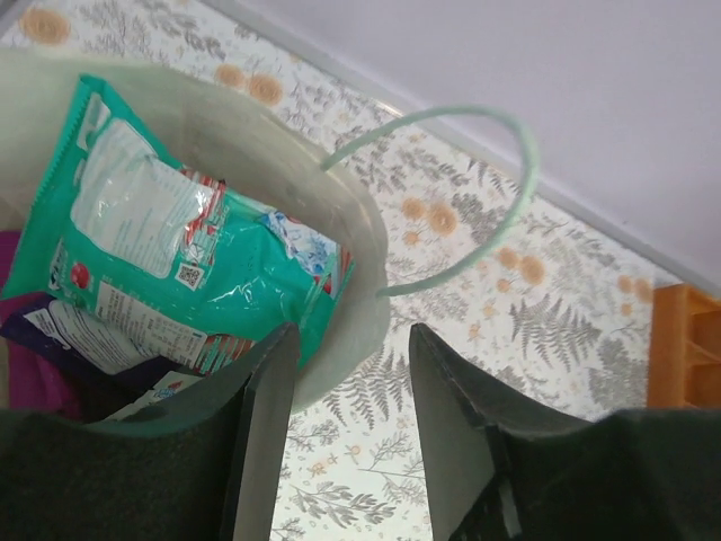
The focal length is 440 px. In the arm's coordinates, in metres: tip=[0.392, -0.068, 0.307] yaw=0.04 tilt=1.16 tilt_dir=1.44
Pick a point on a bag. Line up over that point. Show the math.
Bag: pixel (214, 129)
Spot straight below the gripper: (238, 368)
Offset right in the picture ≈ -0.049 m
Offset up in the picture ≈ 0.110 m
Picture right, in the arm's axes = (cos(yaw), sin(yaw)) = (cos(0.04), sin(0.04)) = (0.999, 0.040)
Picture up, in the arm's axes = (-sin(yaw), cos(yaw)) = (-0.040, 0.999)
Move = offset right × picture right + offset up × picture up = -0.049 × (0.999, 0.040) + 0.110 × (-0.040, 0.999) = (-0.053, 0.108) m
New position = tip + move = (0.392, -0.068) + (-0.053, 0.108) = (0.339, 0.040) m
Length of the move = √((-0.053)² + 0.108²) = 0.120 m
Already lined up (within 0.02 m)? 0.120 ≥ 0.02, so no
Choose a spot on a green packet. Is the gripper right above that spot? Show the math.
Green packet: pixel (143, 241)
Spot straight below the gripper: (238, 368)
Offset right in the picture ≈ -0.074 m
Offset up in the picture ≈ 0.048 m
Picture right, in the arm's axes = (cos(yaw), sin(yaw)) = (cos(0.04), sin(0.04)) = (0.999, 0.040)
Picture up, in the arm's axes = (-sin(yaw), cos(yaw)) = (-0.040, 0.999)
Move = offset right × picture right + offset up × picture up = -0.074 × (0.999, 0.040) + 0.048 × (-0.040, 0.999) = (-0.076, 0.045) m
New position = tip + move = (0.392, -0.068) + (-0.076, 0.045) = (0.316, -0.023) m
Length of the move = √((-0.076)² + 0.045²) = 0.088 m
Lined up (within 0.02 m)? 0.088 ≥ 0.02, so no
